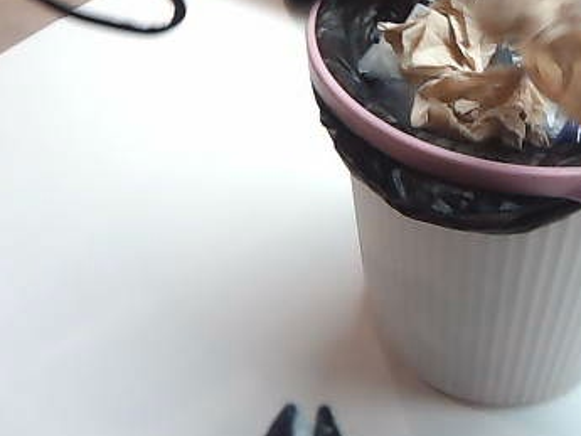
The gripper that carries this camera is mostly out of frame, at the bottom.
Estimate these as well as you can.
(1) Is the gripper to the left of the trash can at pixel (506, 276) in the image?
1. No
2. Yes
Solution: 2
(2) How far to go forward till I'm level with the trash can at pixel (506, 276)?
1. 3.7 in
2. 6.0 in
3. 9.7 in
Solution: 3
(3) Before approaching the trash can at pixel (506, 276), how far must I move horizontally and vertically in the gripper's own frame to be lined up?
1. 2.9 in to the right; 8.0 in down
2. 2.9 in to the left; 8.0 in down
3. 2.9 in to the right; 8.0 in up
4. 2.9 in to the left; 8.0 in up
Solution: 1
